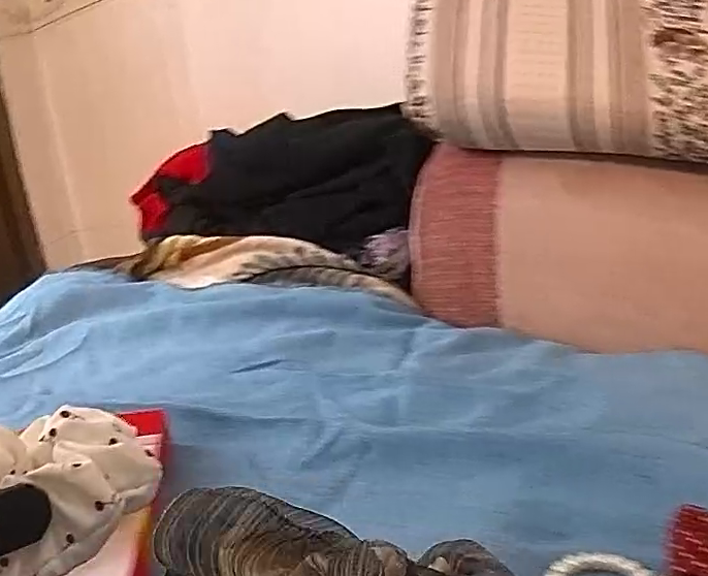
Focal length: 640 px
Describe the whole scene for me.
A surface covered in blue cloth has several fabric items along its near edge, including a white dotted bunch and a dark striped one. Behind them are a pile of black and red cloth and two big fabric-covered bundles or cushions stacked on the right. A pale wall is in the background.
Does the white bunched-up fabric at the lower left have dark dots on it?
Yes, it has small dark dots scattered over it.
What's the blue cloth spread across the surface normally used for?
It's normally used to cover a surface such as a bed.
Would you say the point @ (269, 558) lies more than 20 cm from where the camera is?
Nope
